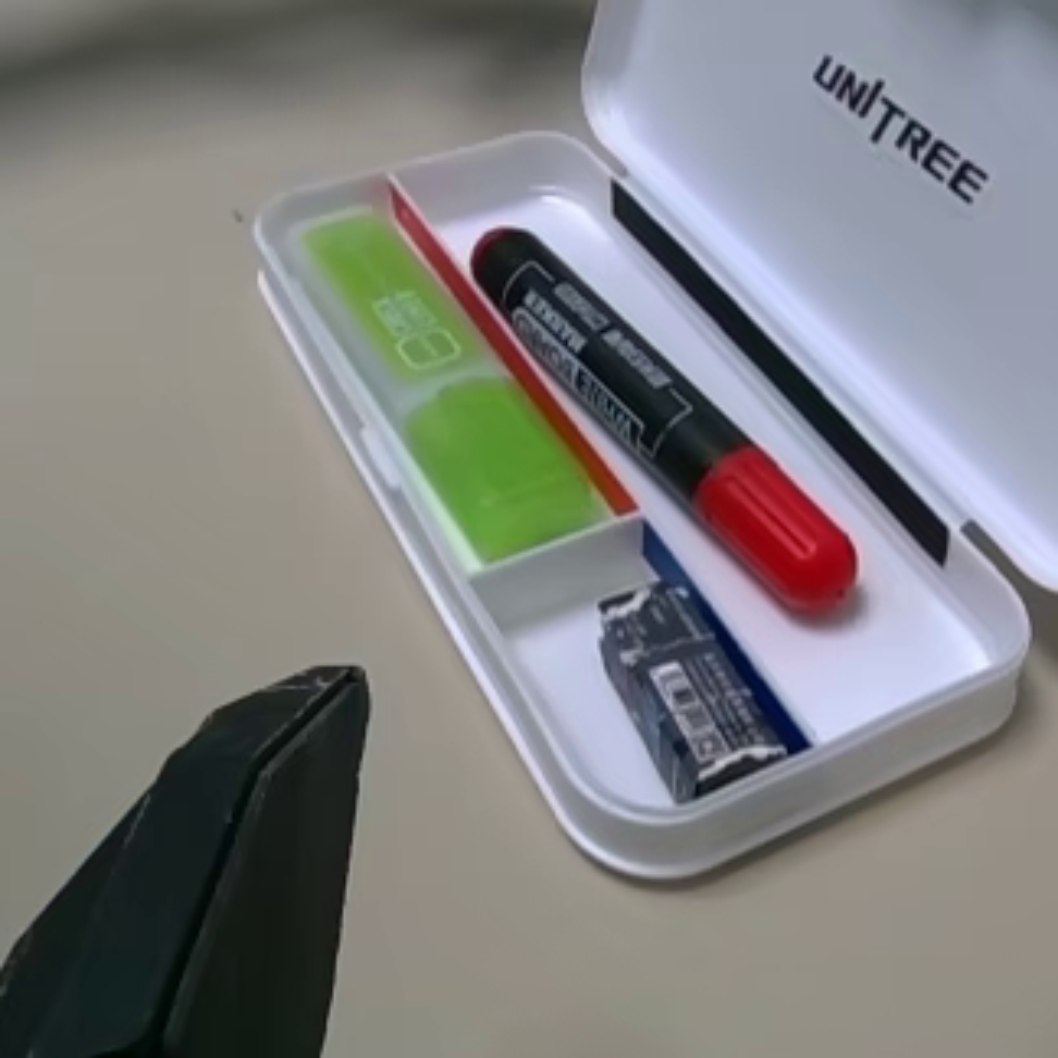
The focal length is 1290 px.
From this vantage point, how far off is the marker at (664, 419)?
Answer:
Roughly 0.248 metres
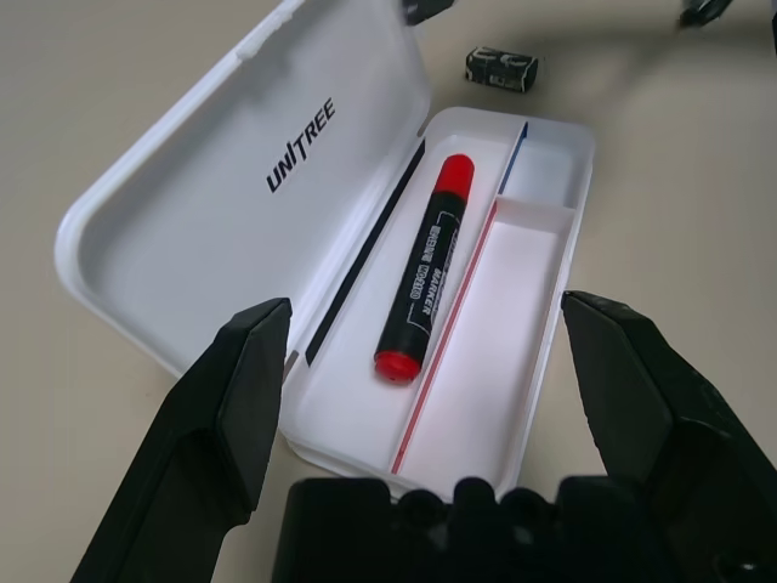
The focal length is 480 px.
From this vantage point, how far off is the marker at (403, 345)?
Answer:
Roughly 0.177 metres
